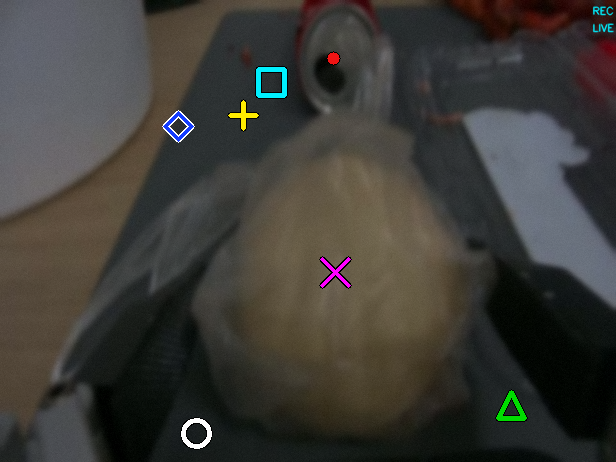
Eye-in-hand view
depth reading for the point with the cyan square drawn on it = 10.7 in
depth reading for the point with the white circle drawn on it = 4.6 in
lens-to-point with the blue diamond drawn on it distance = 9.4 in
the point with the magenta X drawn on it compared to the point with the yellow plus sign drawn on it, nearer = the point with the magenta X drawn on it
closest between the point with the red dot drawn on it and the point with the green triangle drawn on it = the point with the green triangle drawn on it
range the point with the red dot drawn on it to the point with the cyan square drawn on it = 3.1 in
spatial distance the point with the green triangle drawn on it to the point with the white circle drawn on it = 4.6 in
